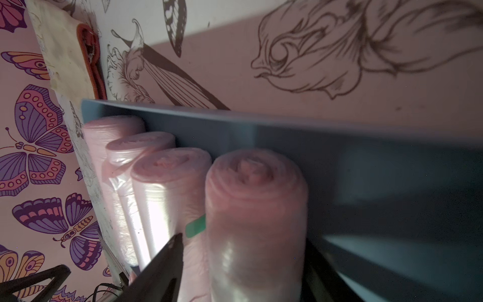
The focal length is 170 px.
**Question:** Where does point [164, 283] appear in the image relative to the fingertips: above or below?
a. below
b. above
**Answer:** a.

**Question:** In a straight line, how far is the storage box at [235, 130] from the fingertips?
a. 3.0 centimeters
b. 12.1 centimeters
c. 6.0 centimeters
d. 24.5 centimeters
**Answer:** c.

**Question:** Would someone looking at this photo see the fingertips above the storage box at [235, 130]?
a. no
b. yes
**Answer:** a.

